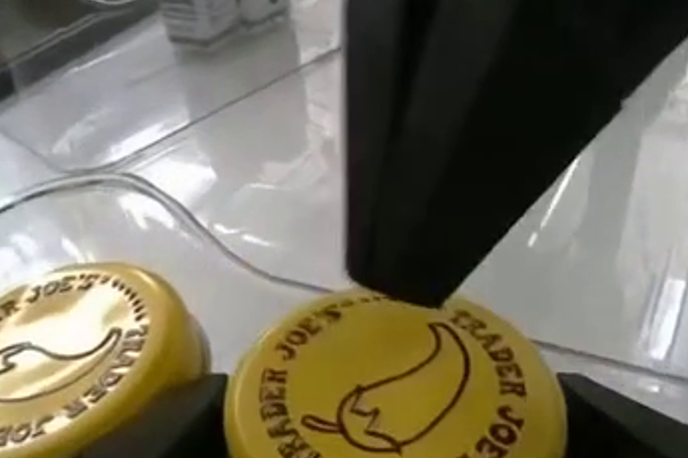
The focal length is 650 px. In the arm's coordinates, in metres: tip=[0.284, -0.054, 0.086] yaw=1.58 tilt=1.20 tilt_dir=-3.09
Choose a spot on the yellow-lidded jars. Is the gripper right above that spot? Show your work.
Yellow-lidded jars: pixel (393, 431)
Going straight down, the gripper lands at: (397, 406)
Offset right in the image ≈ 0.000 m
Offset up in the image ≈ -0.015 m
Image right, in the arm's axes = (cos(yaw), sin(yaw)) = (cos(1.58), sin(1.58)) = (-0.009, 1.000)
Image up, in the arm's axes = (-sin(yaw), cos(yaw)) = (-1.000, -0.009)
Move = offset right × image right + offset up × image up = 0.000 × (-0.009, 1.000) + (-0.015) × (-1.000, -0.009) = (0.015, 0.000) m
Goal = tip + move = (0.284, -0.054) + (0.015, 0.000) = (0.299, -0.054) m
Distance to move = √(0.015² + 0.000²) = 0.015 m
Lined up (within 0.02 m)? 0.015 < 0.02, so yes
